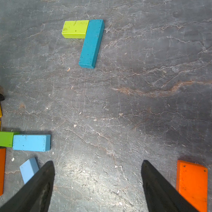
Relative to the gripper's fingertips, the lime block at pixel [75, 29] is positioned 5.0 cm left, 10.5 cm up and 22.3 cm forward.
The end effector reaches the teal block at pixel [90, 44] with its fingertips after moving 1.6 cm left, 8.0 cm up and 19.0 cm forward.
